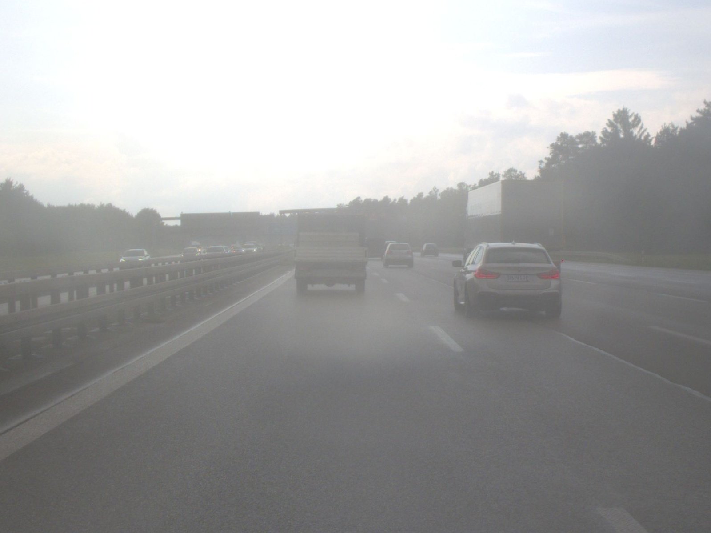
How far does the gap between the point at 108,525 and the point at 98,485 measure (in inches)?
50.1

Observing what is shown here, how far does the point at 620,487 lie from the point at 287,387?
6.87 metres

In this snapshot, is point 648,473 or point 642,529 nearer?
point 642,529

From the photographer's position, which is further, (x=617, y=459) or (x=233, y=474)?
(x=617, y=459)

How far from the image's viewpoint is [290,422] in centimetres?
1285

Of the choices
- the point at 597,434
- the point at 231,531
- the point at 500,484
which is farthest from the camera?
the point at 597,434

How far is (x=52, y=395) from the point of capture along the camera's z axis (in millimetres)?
14963

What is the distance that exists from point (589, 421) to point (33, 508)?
565 cm

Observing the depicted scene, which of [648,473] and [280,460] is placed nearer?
[648,473]

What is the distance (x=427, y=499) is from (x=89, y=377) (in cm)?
858

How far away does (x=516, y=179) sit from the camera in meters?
60.6

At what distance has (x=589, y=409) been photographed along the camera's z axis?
13.8 m

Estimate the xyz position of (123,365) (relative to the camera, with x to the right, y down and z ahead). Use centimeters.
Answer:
(-281, 119, 1846)

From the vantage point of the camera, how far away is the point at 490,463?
1050cm

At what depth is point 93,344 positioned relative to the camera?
21.9 m

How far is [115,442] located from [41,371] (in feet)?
20.0

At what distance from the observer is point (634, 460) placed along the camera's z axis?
10715 mm

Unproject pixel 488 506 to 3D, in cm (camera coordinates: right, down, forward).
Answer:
(76, 137, 872)

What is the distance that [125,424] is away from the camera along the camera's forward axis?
12.7 m

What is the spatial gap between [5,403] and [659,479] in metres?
6.99

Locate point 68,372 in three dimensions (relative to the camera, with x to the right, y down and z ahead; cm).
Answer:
(-328, 121, 1740)

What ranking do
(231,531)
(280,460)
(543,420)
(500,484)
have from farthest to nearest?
(543,420), (280,460), (500,484), (231,531)

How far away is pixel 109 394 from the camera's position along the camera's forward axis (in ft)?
49.3
